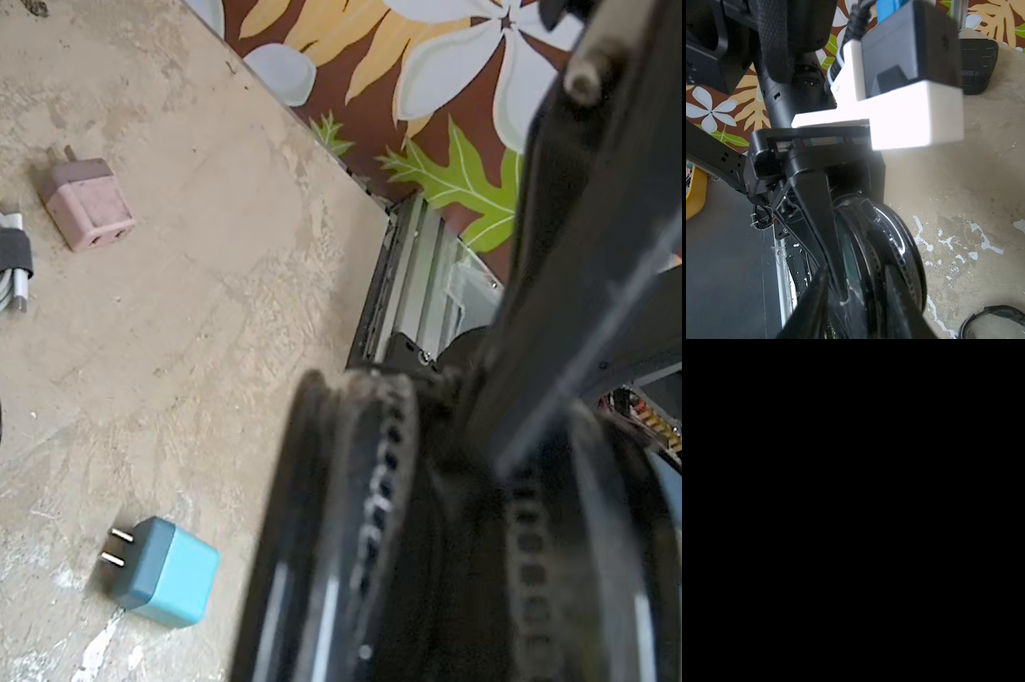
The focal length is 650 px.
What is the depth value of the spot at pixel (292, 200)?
approximately 58 cm
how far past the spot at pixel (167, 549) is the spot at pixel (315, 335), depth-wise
approximately 19 cm
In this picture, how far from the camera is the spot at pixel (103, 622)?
approximately 34 cm
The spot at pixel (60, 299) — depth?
approximately 39 cm
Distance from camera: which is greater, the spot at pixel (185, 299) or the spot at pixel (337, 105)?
the spot at pixel (337, 105)
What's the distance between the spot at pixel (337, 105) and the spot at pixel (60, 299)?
approximately 40 cm
